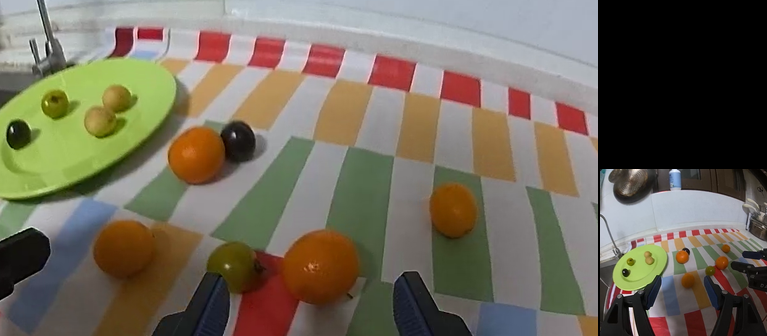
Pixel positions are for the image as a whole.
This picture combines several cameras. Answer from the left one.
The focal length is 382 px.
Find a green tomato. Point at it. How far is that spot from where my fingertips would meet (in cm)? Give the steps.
Where the fingertips would meet: at (314, 283), depth ≈ 12.9 cm
Green tomato: at (235, 265), depth ≈ 19.0 cm
Forward = object depth - fingertip depth = 19.0 - 12.9 = 6.1 cm
Right of the fingertips ≈ -4.0 cm
Down from the fingertips ≈ 0.8 cm
Distance = √(forward² + right² + down²) = √(6.1² + (-4.0)² + 0.8²) = 7.3 cm
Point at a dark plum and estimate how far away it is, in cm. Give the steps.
Position in the image: (238, 140)
Edge pixels: (234, 121), (245, 161)
Size in the image = √((245 - 234)² + (161 - 121)²) = 41 px
Actual size ≈ 3.1 cm
Distance = focal length × actual size / size in the image = 382 × 3.1 / 41 = 28.9 cm
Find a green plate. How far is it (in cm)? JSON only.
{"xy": [148, 87], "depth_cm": 34.3}
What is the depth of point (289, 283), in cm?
18.8
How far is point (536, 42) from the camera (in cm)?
34.3
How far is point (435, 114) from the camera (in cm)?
34.3
